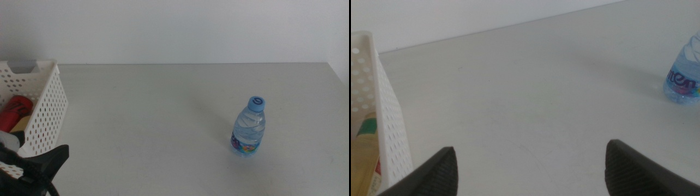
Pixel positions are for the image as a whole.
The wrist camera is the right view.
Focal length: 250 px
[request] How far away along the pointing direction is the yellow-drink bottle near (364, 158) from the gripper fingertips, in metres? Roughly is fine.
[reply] 0.15
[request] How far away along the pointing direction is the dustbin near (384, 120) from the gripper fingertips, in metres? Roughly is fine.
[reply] 0.11
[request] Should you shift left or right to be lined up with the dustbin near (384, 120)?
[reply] left
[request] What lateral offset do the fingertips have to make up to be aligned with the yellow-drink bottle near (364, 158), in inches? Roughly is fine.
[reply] left: 8
